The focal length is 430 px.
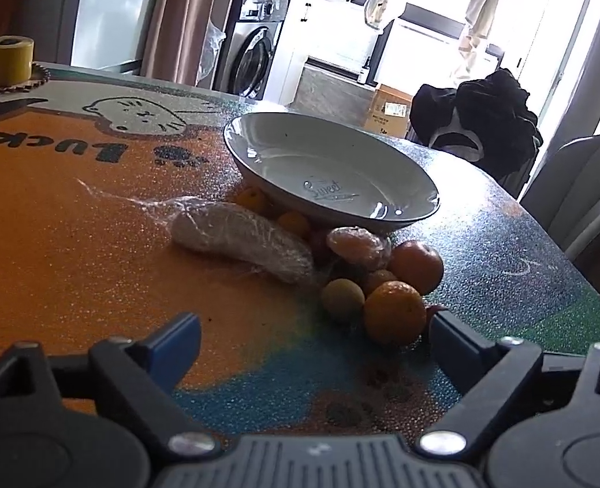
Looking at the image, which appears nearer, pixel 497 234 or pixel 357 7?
pixel 497 234

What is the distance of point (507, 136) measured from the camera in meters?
1.182

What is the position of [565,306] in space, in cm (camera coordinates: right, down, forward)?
(25.3, 6.4, 35.3)

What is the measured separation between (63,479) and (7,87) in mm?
534

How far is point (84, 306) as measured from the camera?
8.36 inches

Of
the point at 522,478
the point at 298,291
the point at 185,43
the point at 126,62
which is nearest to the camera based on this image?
the point at 522,478

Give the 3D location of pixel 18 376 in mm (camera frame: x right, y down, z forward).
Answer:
(-65, 31, 80)

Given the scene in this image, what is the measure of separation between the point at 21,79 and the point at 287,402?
19.68 inches

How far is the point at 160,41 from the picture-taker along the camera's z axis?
1.158 metres

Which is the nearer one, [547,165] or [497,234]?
[497,234]

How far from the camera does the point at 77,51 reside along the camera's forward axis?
87.7 centimetres

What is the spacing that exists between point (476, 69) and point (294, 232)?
2.200 metres

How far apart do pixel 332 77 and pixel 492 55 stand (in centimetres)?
109.2

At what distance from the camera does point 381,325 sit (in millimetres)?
242

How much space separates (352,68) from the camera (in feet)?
9.151

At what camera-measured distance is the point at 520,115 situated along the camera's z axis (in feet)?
3.921

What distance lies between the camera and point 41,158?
1.029ft

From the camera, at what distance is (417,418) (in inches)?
8.46

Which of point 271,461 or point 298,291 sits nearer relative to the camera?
point 271,461

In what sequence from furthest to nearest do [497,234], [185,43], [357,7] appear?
[357,7]
[185,43]
[497,234]

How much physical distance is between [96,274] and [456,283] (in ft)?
0.887

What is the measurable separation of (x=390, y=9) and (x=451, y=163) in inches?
71.61

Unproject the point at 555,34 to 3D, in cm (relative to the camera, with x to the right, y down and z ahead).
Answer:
(113.3, -91.2, 149.1)
